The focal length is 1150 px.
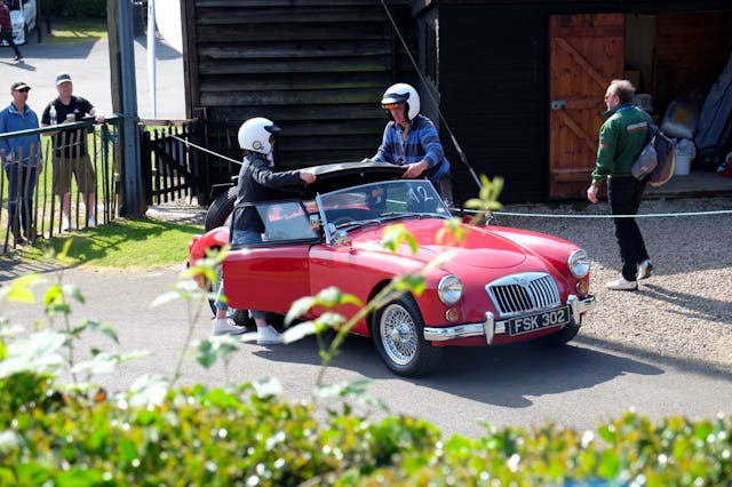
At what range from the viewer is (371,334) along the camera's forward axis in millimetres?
8492

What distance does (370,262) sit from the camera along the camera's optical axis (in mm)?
8250

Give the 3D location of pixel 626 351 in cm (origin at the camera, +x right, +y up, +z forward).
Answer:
(198, -82, 877)

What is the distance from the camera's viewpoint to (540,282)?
26.8ft

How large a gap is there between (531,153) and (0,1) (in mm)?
22907

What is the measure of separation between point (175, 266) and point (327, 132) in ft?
15.9

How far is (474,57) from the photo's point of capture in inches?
575

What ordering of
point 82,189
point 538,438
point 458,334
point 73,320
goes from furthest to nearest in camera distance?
point 82,189 > point 73,320 > point 458,334 > point 538,438

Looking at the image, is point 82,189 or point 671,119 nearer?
point 82,189

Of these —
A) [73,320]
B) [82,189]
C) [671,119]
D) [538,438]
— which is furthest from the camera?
[671,119]

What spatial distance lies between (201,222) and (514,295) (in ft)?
24.4

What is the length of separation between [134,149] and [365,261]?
7.42 metres

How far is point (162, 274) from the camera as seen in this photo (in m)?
11.9

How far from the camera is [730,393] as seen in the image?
7.68 metres

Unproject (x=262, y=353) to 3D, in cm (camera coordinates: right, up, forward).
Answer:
(-80, -86, 897)

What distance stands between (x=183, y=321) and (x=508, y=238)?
2.95m

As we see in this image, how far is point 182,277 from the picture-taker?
174 inches

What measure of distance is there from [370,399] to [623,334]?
570 centimetres

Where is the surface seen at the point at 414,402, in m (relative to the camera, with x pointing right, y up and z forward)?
(0.32, -1.04, 7.55)

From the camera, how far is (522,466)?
3.40 m

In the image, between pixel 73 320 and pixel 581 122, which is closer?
pixel 73 320

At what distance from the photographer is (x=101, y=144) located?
48.4 ft
